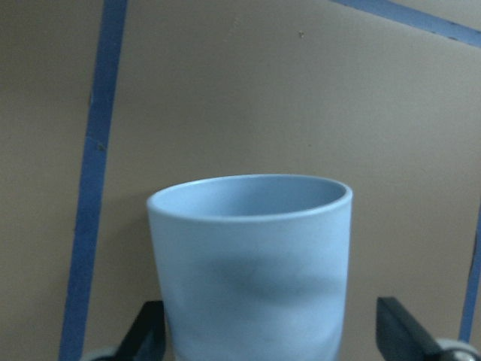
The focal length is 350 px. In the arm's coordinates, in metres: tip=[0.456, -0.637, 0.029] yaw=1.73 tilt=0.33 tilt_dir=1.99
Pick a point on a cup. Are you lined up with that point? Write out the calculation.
Cup: at (251, 248)
Where the gripper would land: (268, 307)
Gap right in the picture: about -0.019 m
Gap up in the picture: about 0.035 m
Picture right, in the arm's axes = (cos(yaw), sin(yaw)) = (cos(1.73), sin(1.73)) = (-0.159, 0.987)
Picture up, in the arm's axes = (-sin(yaw), cos(yaw)) = (-0.987, -0.159)
Move = gap right * picture right + gap up * picture up = -0.019 * (-0.159, 0.987) + 0.035 * (-0.987, -0.159) = (-0.032, -0.024) m
Goal = tip + move = (0.456, -0.637) + (-0.032, -0.024) = (0.424, -0.661) m
Distance to move = sqrt((-0.032)^2 + (-0.024)^2) = 0.040 m
Lined up (within 0.02 m)? 0.040 >= 0.02, so no
